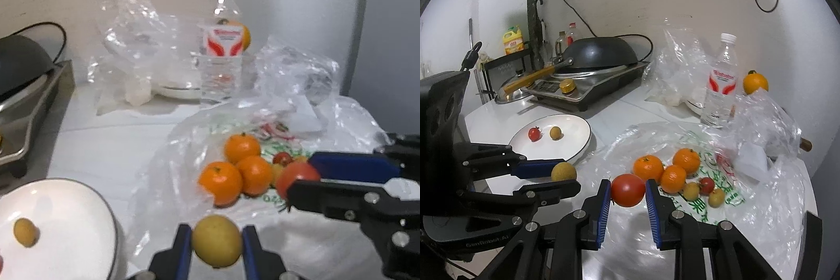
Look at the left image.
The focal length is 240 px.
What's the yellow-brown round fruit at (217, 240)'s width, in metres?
Approx. 0.023 metres.
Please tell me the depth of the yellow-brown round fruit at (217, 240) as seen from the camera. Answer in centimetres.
Approx. 10.6 centimetres.
